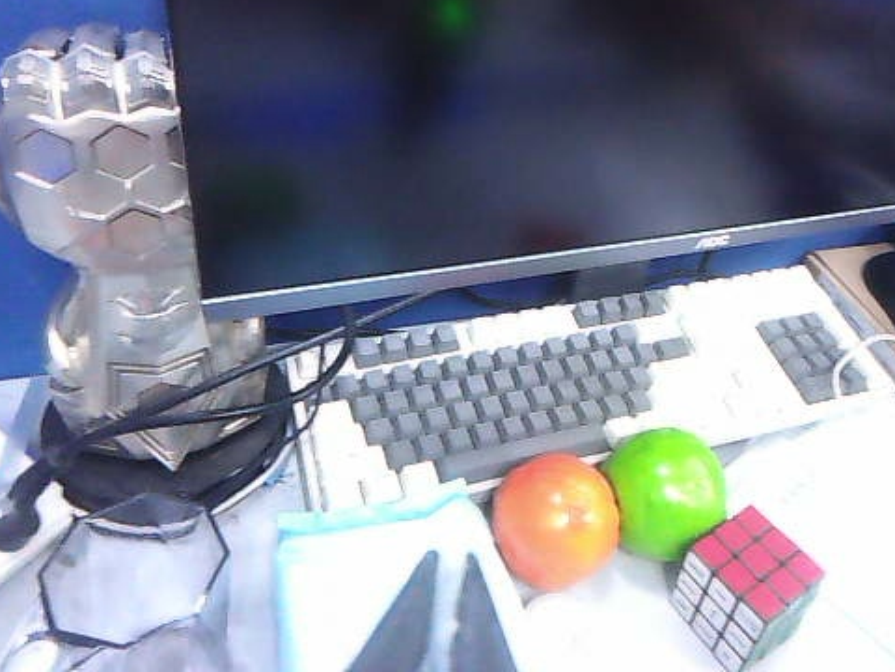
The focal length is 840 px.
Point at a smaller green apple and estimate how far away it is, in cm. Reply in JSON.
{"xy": [666, 490], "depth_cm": 50.3}
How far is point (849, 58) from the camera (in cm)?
48.9
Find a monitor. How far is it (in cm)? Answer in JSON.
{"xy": [629, 21], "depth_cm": 41.4}
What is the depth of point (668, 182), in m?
0.494
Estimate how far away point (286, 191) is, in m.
0.399
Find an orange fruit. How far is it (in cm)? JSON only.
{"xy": [554, 521], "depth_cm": 48.0}
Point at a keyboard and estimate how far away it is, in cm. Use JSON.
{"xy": [573, 381], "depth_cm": 60.1}
